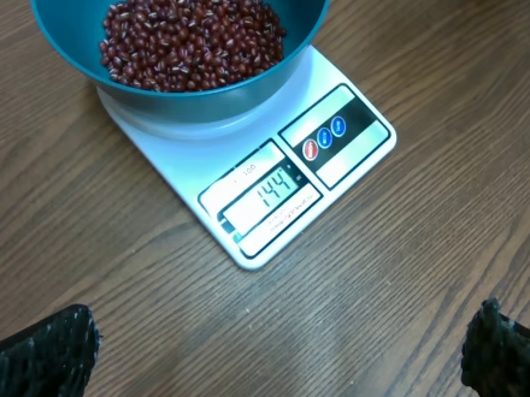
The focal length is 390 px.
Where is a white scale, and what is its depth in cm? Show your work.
Location: (260, 166)
Edges: (173, 186), (322, 56)
Apparent size = √((322 - 173)² + (186 - 56)²) = 198 px
Real size ≈ 14.9 cm
Depth = focal length · real size / apparent size = 390 · 14.9 / 198 = 29.3 cm
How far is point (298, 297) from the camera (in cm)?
26.2
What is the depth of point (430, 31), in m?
0.347
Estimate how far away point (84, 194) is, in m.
0.276
